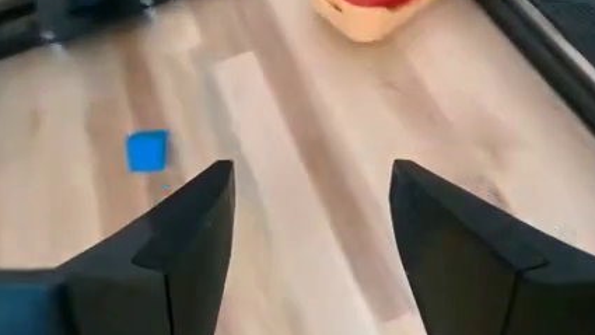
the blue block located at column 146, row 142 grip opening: 3.3 cm
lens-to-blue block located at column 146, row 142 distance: 39.2 cm
